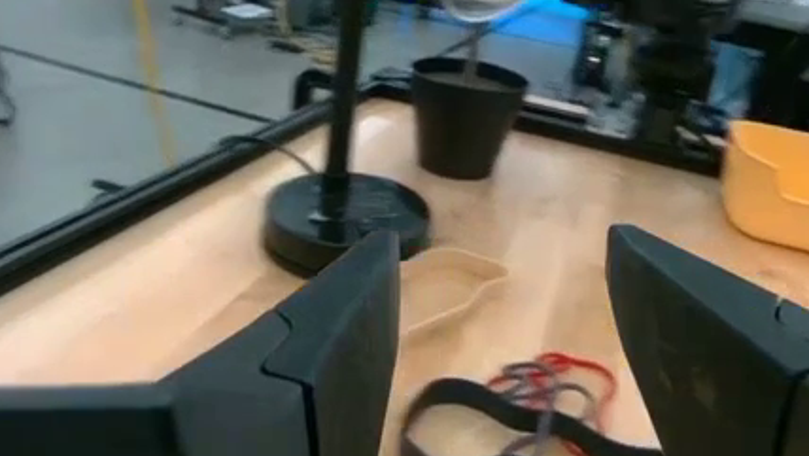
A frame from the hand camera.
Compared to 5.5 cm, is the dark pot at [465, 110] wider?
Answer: Yes
